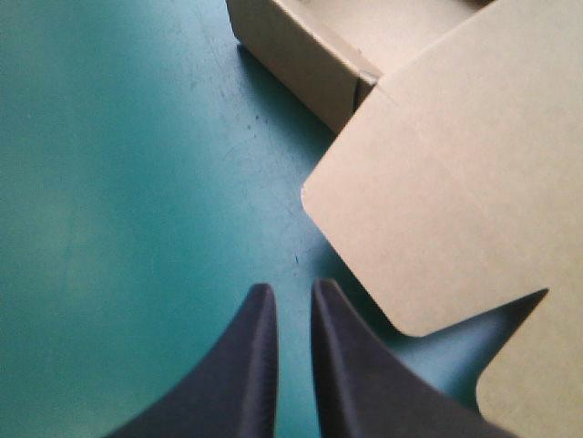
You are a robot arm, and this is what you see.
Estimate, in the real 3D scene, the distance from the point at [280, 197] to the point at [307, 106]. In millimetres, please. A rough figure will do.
Around 95mm.
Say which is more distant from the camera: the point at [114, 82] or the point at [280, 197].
The point at [114, 82].
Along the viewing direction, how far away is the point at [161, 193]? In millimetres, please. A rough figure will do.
Around 392mm.
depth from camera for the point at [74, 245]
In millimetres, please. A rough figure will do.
Around 374mm.
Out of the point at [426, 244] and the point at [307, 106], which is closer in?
The point at [426, 244].
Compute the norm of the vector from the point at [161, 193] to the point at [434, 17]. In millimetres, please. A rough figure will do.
Around 327mm.
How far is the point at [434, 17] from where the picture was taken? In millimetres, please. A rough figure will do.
Around 467mm.
